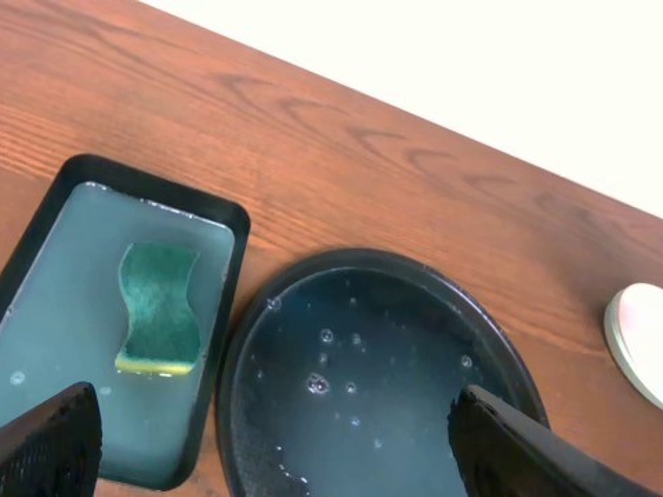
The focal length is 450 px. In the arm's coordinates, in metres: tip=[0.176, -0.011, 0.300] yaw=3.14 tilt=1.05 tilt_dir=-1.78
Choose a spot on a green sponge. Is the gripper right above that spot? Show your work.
Green sponge: at (159, 307)
Where the gripper would land: (138, 495)
Error right in the image ~ -0.007 m (measured in the arm's xy plane; from this camera angle, the point appears right of the landing spot)
Error up in the image ~ 0.145 m
Image right, in the arm's axes = (cos(yaw), sin(yaw)) = (cos(3.14), sin(3.14)) = (-1.000, 0.002)
Image up, in the arm's axes = (-sin(yaw), cos(yaw)) = (-0.002, -1.000)
Move = error right * image right + error up * image up = -0.007 * (-1.000, 0.002) + 0.145 * (-0.002, -1.000) = (0.007, -0.145) m
New position = tip + move = (0.176, -0.011) + (0.007, -0.145) = (0.183, -0.156) m
Distance to move = sqrt(0.007**2 + (-0.145)**2) = 0.145 m
Lined up (within 0.02 m)? 0.145 >= 0.02, so no
